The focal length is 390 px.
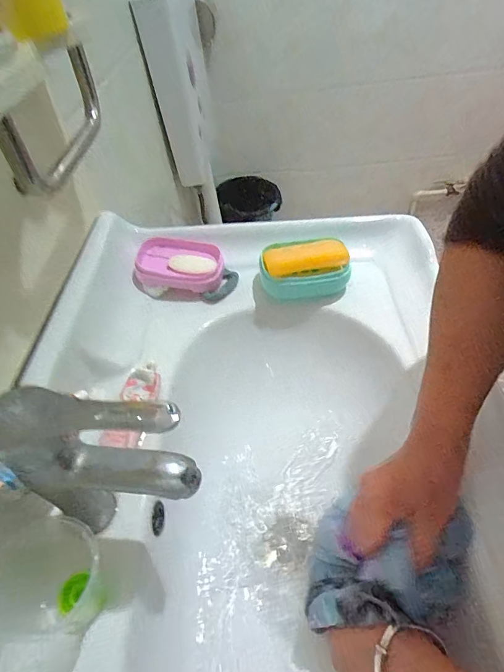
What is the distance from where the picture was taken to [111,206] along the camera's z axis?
111.2cm

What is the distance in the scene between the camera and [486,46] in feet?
4.441

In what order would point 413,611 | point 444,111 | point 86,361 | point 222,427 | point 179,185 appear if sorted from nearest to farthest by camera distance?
point 413,611, point 86,361, point 222,427, point 179,185, point 444,111

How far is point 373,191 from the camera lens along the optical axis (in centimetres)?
168.2

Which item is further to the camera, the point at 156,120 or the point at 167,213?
the point at 167,213

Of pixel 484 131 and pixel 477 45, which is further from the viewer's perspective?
pixel 484 131

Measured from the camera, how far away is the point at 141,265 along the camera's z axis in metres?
0.529

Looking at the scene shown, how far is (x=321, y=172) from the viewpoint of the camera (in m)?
1.605

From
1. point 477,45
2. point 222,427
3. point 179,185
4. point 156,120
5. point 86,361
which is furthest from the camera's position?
point 477,45

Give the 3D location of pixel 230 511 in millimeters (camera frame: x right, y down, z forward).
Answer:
(-26, 209, 462)

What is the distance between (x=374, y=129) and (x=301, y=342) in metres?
1.339

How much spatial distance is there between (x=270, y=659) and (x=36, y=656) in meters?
0.205

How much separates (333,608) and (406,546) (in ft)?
0.309

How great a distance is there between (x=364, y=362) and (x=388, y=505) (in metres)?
0.233

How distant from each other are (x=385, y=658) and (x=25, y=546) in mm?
280

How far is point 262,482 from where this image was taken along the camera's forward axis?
0.485 m

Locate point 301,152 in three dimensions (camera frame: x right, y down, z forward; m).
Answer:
(0.201, -0.741, 1.564)

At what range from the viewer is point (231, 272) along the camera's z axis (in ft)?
1.841

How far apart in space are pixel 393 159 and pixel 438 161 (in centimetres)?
19.0

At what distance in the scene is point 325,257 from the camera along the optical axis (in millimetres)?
504

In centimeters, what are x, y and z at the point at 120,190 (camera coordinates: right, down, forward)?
(-36.5, -40.4, 107.4)

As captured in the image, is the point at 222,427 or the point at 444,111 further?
the point at 444,111

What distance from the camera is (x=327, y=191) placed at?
1.640 metres
